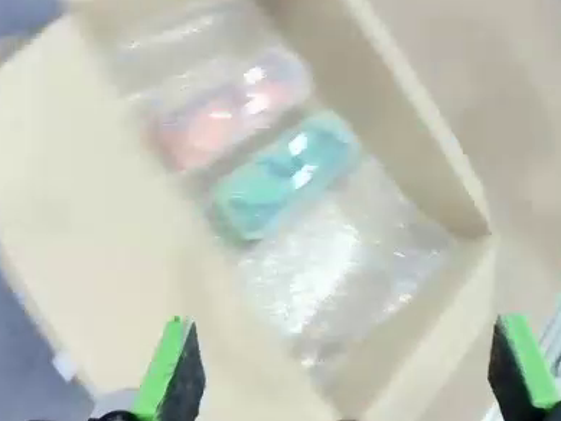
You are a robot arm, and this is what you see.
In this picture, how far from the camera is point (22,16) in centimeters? 125.9
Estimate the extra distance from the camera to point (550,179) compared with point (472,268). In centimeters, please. 28.9
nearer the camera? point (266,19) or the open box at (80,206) open box at (80,206)
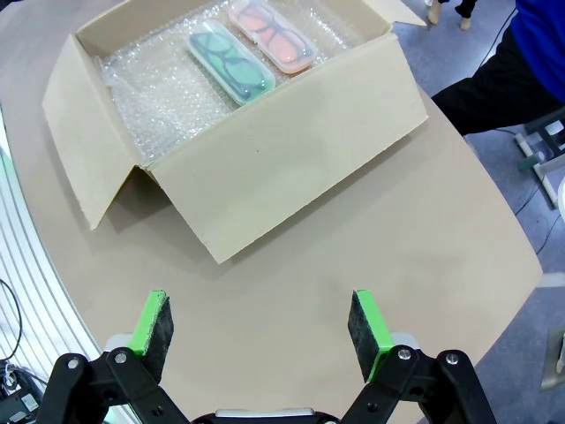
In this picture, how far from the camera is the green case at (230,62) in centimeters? 39.8
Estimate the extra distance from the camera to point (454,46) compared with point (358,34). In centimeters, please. 104.2
